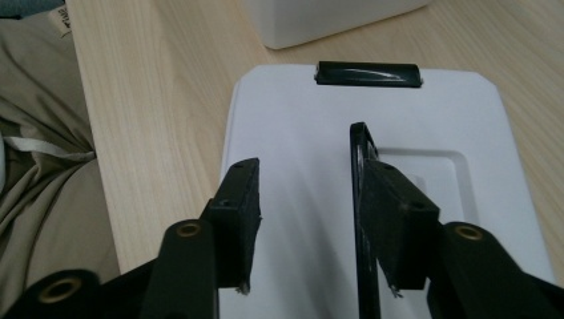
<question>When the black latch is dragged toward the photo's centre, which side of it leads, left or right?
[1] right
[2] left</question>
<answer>2</answer>
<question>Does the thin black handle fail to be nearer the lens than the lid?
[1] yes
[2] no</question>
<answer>2</answer>
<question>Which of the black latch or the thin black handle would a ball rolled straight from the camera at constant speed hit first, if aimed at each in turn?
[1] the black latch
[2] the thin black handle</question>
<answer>2</answer>
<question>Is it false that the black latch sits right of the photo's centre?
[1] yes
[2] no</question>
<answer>2</answer>
